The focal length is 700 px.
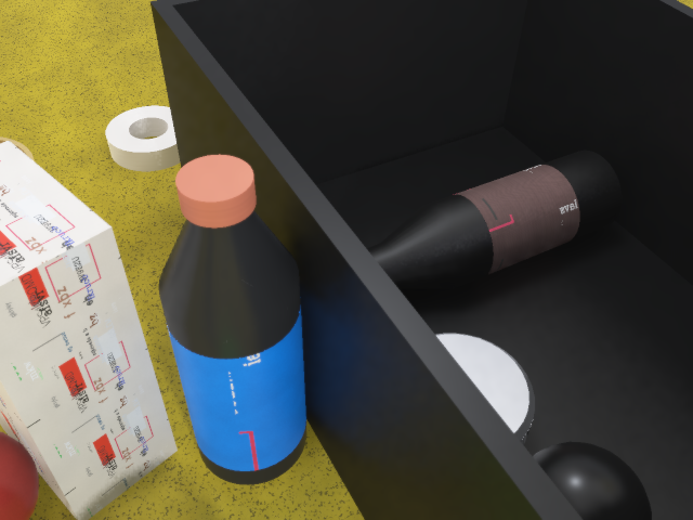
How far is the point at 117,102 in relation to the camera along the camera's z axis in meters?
0.655

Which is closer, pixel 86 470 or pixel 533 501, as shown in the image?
pixel 533 501

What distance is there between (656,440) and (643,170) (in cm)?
19.8

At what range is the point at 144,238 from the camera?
52.5cm

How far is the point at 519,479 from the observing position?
0.670 feet

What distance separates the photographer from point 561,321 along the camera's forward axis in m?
0.468

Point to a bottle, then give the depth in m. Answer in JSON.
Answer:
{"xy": [235, 325], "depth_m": 0.294}

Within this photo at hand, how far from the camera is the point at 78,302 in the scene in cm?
28.9

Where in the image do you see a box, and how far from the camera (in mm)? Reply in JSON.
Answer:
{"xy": [42, 322], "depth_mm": 281}

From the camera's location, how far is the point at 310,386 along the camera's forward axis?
0.382 meters

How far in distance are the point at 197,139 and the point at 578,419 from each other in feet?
0.932

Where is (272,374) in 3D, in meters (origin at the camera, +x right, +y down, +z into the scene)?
(-0.034, 0.053, 0.326)

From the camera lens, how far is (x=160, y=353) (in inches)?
17.68

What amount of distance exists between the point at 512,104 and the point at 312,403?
0.349 meters

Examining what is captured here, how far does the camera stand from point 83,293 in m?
0.289

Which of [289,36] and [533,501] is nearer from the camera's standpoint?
[533,501]

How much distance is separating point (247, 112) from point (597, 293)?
11.16 inches

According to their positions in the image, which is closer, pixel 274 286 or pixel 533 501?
pixel 533 501

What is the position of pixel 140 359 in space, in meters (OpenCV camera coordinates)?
(-0.097, 0.047, 0.335)
